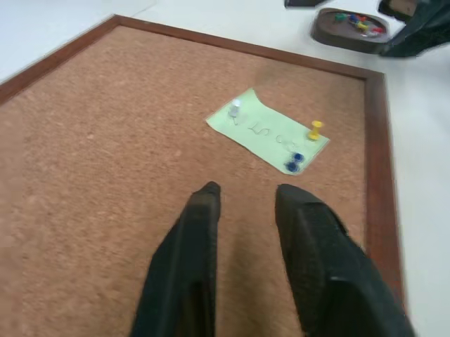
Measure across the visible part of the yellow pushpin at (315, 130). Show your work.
Actual span ≈ 1.4 cm
Opposite edges: (312, 139), (319, 121)
Span in the image = √((319 - 312)² + (139 - 121)²) = 19 px
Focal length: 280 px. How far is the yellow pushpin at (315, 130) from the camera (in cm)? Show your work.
Distance from the camera = focal length × actual span / span in the image = 280 × 1.4 / 19 = 20.6 cm
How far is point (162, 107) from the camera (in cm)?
21.0
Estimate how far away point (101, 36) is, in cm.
28.1
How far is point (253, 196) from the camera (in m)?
0.162
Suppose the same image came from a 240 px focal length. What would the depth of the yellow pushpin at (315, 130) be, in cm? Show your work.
Distance from the camera = focal length × actual span / span in the image = 240 × 1.4 / 19 = 17.7 cm
